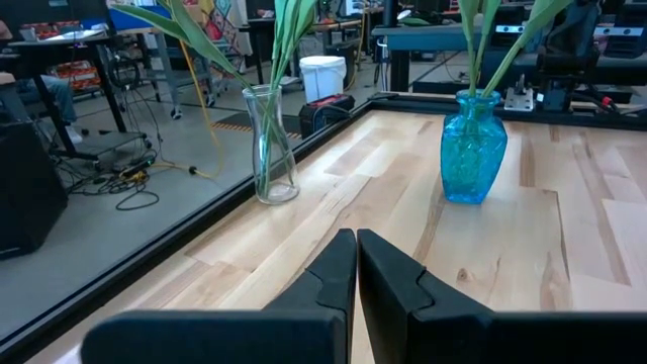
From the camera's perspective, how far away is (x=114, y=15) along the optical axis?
9.431 feet

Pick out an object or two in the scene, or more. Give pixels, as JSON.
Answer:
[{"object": "clear glass vase", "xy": [270, 147]}]

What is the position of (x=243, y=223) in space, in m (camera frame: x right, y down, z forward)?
(-0.098, 0.046, 0.385)

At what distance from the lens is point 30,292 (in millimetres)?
1478

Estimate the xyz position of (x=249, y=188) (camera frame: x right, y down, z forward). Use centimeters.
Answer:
(-10.3, 0.5, 43.7)

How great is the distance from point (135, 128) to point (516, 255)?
3894mm

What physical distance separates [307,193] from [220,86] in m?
4.723

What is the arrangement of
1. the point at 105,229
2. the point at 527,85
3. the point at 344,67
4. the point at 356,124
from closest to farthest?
1. the point at 356,124
2. the point at 527,85
3. the point at 105,229
4. the point at 344,67

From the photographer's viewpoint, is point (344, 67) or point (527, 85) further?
point (344, 67)

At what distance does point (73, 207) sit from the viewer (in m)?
2.153

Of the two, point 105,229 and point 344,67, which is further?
point 344,67

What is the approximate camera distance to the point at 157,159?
2.812 metres

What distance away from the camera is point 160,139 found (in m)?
3.185

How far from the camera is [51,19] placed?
2.326 metres

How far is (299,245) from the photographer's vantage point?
0.345 metres

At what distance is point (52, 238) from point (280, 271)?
2188 mm

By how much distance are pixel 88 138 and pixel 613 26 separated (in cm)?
371.2

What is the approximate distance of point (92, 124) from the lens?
3507 mm
